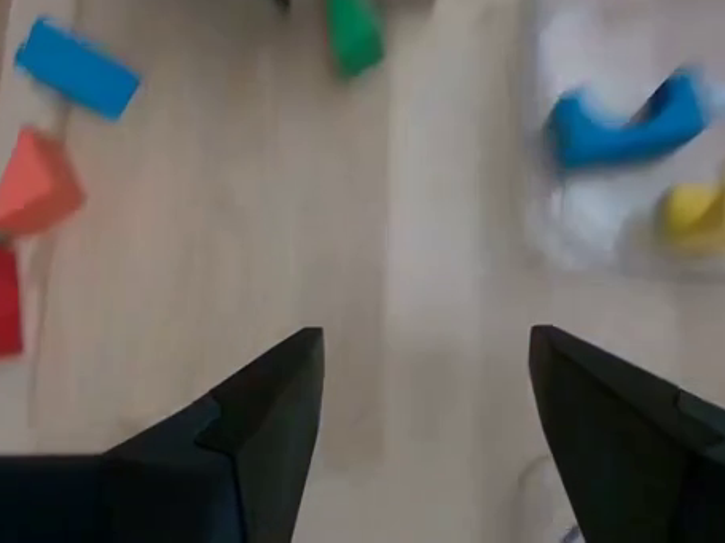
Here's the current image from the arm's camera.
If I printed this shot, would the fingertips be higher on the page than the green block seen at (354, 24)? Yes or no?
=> No
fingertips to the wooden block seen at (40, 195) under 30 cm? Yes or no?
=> Yes
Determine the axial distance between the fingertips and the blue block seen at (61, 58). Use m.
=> 0.206
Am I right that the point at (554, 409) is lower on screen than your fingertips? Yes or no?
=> Yes
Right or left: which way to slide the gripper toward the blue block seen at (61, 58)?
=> left
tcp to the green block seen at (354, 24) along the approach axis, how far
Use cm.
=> 18.7
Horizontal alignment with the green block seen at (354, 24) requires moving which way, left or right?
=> left
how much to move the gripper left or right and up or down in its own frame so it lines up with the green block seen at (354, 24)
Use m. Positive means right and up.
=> -0.023, 0.074
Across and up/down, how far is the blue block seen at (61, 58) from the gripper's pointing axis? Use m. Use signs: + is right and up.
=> -0.185, 0.059
